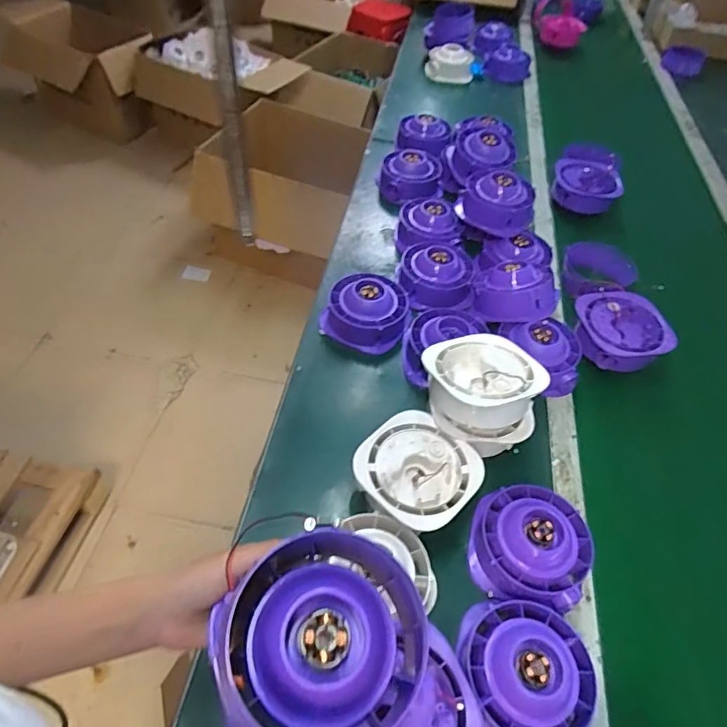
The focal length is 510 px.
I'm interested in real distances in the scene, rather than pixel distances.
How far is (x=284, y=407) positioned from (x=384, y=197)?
53.5cm

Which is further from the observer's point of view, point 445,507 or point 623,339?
point 623,339

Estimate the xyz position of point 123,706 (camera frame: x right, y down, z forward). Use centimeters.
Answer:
(-54.2, 77.4, 114.4)

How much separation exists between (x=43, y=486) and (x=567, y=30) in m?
2.010

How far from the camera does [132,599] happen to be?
0.358 metres

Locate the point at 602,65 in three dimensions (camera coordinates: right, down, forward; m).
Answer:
(0.787, -0.981, 1.670)

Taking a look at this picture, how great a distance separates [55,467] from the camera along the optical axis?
4.234 feet

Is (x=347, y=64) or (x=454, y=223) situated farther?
(x=347, y=64)

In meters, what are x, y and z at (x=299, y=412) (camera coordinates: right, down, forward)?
(-0.098, 0.075, 0.775)

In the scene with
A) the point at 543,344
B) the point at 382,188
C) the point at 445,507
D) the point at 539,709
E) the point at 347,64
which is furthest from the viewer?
the point at 347,64

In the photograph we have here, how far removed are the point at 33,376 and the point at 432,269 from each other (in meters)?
1.553

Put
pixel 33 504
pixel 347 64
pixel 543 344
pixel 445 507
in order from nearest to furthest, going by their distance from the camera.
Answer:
pixel 445 507 < pixel 543 344 < pixel 33 504 < pixel 347 64

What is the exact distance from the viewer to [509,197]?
91.2cm

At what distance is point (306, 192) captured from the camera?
158.6 cm

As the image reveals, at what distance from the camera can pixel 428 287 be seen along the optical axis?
870 millimetres

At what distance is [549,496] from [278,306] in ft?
4.969

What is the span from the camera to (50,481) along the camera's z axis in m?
1.271

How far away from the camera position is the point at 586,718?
19.41 inches

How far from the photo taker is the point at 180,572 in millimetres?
363

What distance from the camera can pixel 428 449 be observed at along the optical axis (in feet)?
2.119

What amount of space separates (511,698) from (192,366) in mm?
1409

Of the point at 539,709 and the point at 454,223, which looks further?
the point at 454,223

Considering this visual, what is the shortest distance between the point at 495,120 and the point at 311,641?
3.909 feet
